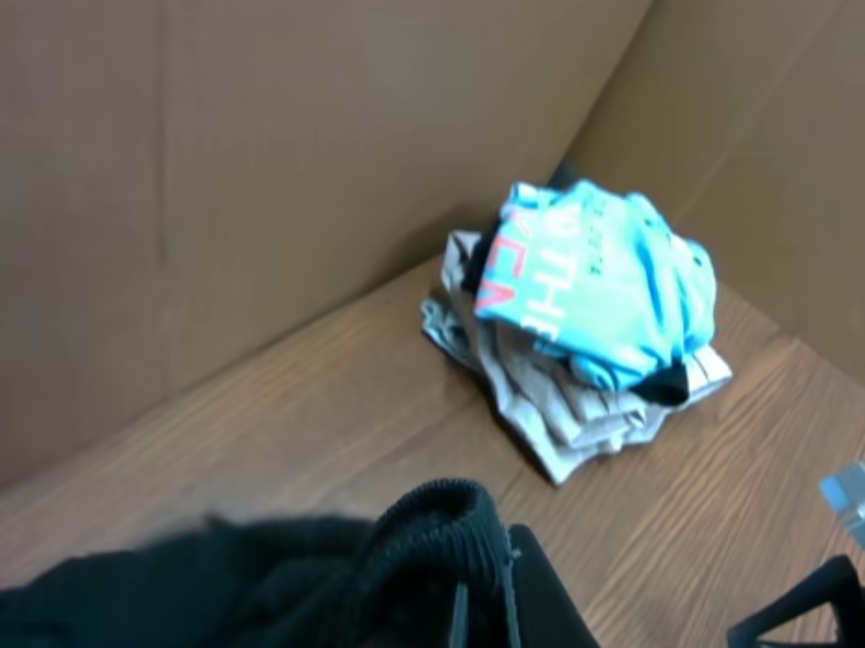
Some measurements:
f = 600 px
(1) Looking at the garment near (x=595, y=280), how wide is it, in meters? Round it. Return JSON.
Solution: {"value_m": 0.24}
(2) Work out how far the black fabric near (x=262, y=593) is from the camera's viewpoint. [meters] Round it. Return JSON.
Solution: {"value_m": 0.42}
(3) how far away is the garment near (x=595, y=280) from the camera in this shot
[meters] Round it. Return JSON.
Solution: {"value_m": 0.54}
